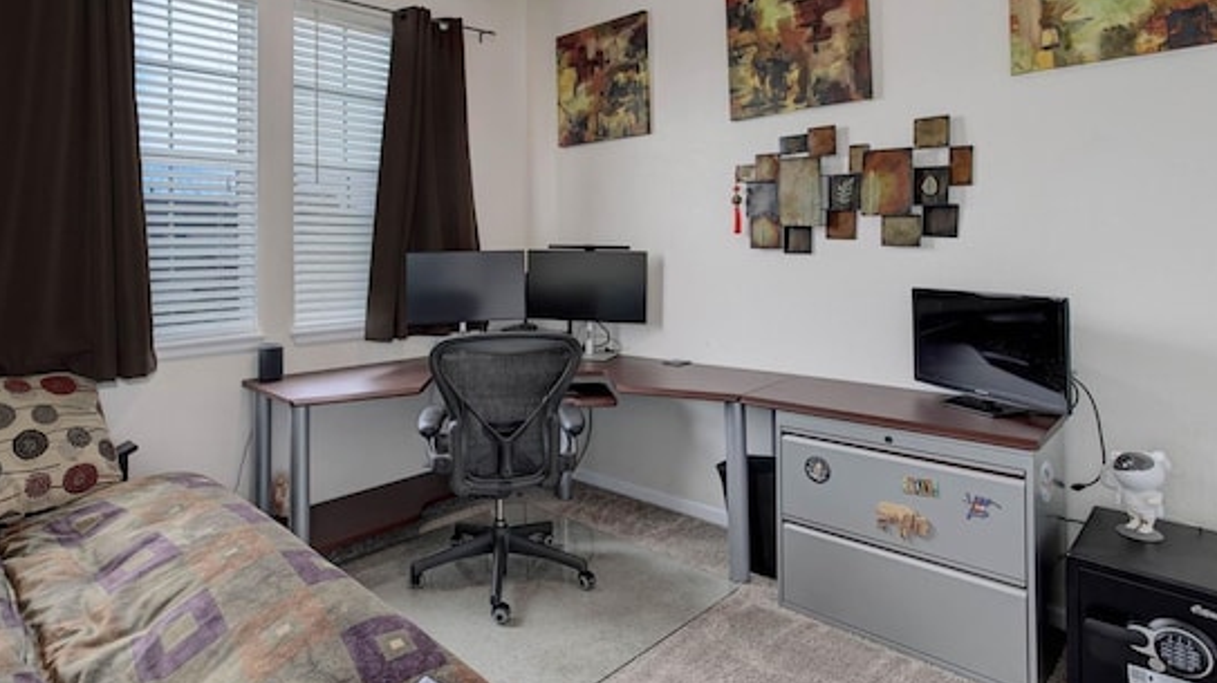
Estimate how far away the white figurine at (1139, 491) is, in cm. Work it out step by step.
Opposite edges: (1138, 451), (1138, 540)
Actual size ≈ 26.2 cm
Apparent size = 540 - 451 = 89 px
Focal length ≈ 710 px
Depth = focal length * actual size / apparent size = 710 * 26.2 / 89 = 209.0 cm
